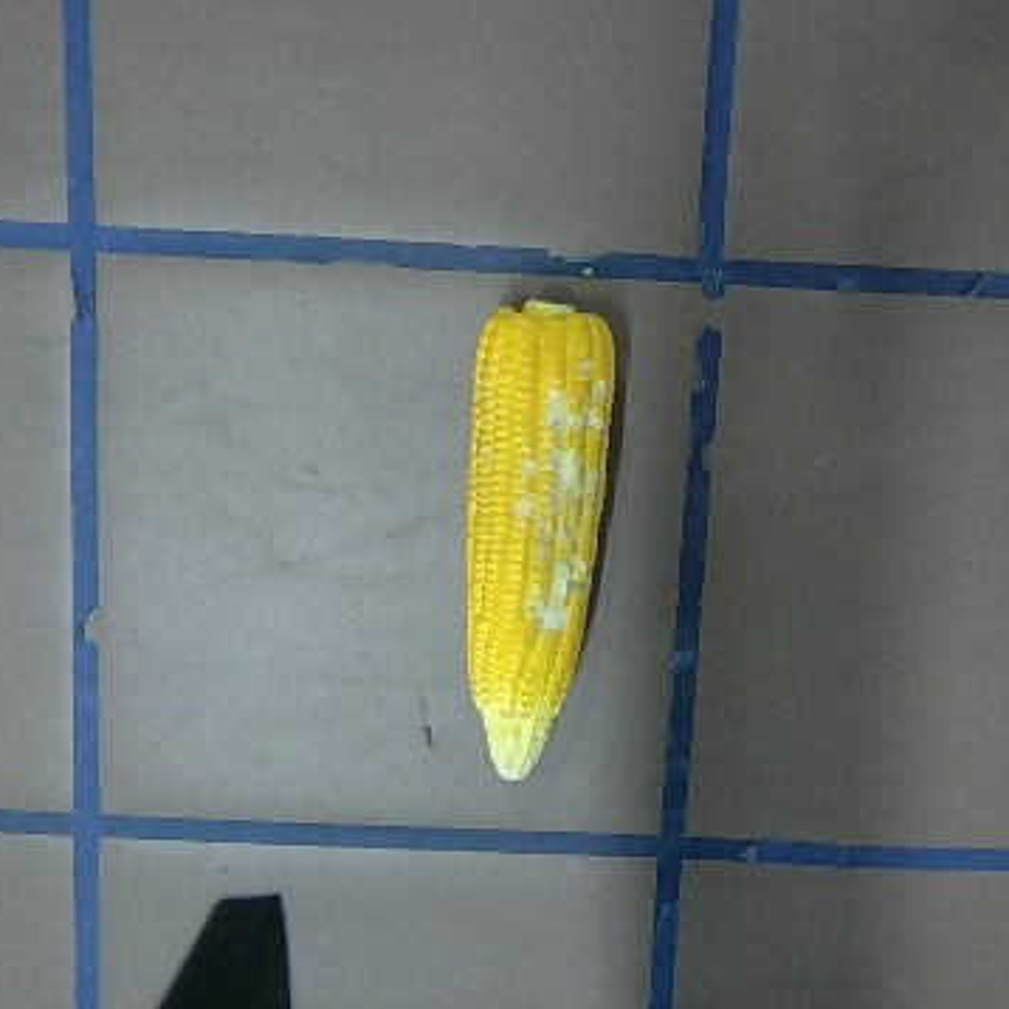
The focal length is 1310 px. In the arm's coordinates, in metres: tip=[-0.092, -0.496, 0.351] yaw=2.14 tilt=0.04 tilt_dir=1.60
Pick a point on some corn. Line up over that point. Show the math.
Corn: at (545, 384)
Spot straight below the gripper: (586, 497)
Gap right in the image: about -0.014 m
Gap up in the image: about 0.042 m
Image right, in the arm's axes = (cos(yaw), sin(yaw)) = (cos(2.14), sin(2.14)) = (-0.539, 0.842)
Image up, in the arm's axes = (-sin(yaw), cos(yaw)) = (-0.842, -0.539)
Move = gap right * image right + gap up * image up = -0.014 * (-0.539, 0.842) + 0.042 * (-0.842, -0.539) = (-0.028, -0.034) m
Target = tip + move = (-0.092, -0.496) + (-0.028, -0.034) = (-0.120, -0.530) m
Distance to move = sqrt((-0.028)^2 + (-0.034)^2) = 0.044 m
Lined up already (within 0.02 m)? 0.044 >= 0.02, so no
